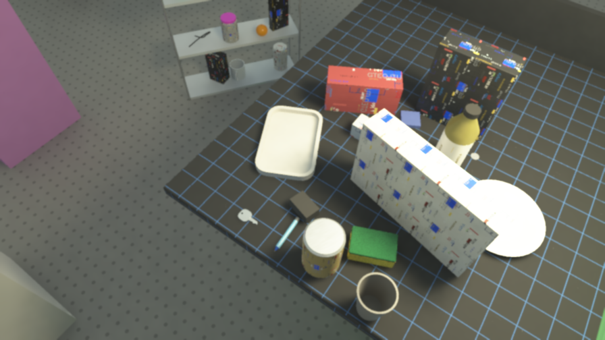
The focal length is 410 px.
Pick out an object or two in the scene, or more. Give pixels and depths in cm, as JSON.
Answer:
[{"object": "box", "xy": [428, 193], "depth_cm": 70.9}, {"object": "can", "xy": [323, 247], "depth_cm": 69.3}, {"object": "pen", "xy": [287, 233], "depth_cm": 81.6}, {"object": "tile", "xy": [410, 119], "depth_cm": 99.7}]

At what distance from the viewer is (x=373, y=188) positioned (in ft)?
2.783

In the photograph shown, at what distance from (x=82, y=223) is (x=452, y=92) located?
1641 millimetres

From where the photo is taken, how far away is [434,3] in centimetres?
127.0

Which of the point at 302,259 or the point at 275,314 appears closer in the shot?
the point at 302,259

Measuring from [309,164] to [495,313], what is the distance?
468mm

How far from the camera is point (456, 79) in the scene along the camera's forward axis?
34.93 inches

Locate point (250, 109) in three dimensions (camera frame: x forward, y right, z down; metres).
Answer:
(1.013, -0.130, -0.150)

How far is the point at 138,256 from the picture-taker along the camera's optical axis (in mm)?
1732

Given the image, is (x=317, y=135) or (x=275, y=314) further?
(x=275, y=314)

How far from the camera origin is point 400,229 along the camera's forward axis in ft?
2.748

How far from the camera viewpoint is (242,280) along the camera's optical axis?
1682 millimetres

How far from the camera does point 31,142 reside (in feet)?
6.494

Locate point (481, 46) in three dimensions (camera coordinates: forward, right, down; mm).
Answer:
(850, 372, -256)

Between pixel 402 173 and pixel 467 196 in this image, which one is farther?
pixel 402 173

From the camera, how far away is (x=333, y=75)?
0.957m

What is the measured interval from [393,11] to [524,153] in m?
0.592

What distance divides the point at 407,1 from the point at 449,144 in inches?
25.89
